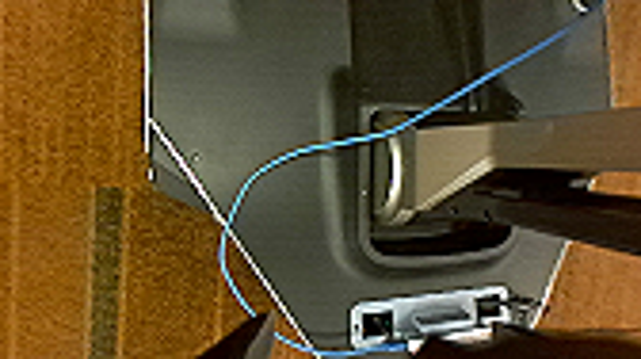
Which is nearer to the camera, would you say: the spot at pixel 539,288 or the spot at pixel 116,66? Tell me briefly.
The closer one is the spot at pixel 539,288.

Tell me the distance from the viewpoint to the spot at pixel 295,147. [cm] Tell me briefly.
Depth: 39.3 centimetres.

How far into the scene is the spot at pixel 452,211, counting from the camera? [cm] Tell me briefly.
It's 30.0 centimetres away.

